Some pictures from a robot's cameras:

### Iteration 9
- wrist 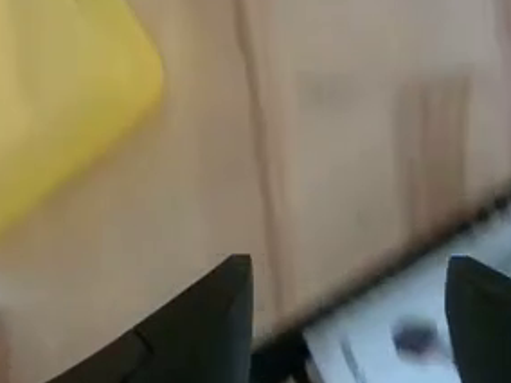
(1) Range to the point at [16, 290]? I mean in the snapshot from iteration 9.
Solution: 11.5 inches

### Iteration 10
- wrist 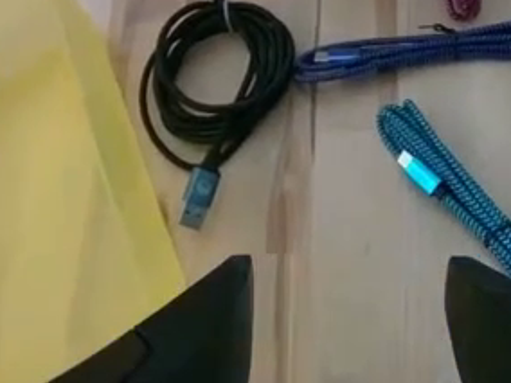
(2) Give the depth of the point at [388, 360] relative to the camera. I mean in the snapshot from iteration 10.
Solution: 10.1 inches
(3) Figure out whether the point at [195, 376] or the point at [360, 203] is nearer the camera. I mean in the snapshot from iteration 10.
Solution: the point at [195, 376]
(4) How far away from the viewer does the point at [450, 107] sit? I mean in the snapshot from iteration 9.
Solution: 8.6 inches
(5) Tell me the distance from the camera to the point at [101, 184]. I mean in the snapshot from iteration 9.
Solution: 10.8 inches
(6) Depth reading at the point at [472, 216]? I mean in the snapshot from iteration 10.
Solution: 9.9 inches
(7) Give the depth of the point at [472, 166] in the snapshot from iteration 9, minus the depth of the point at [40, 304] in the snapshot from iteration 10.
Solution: -4.4 inches
